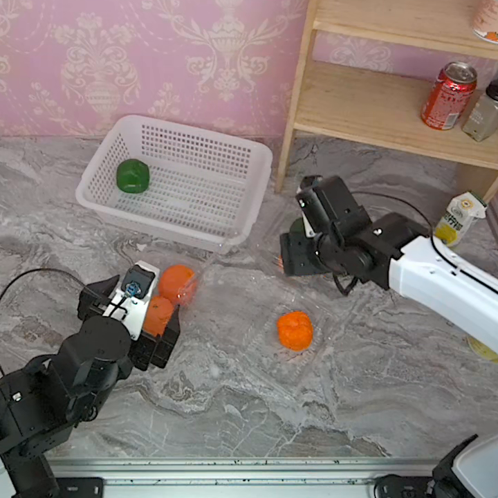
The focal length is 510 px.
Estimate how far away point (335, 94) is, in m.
1.017
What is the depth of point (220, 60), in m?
1.089
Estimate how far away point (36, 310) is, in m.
0.960
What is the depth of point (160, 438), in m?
0.817
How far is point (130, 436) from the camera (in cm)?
81.9
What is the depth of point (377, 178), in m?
1.157
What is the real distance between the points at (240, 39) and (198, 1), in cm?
12.2
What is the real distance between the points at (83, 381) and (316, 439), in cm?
45.9
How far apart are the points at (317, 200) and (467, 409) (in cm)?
48.3
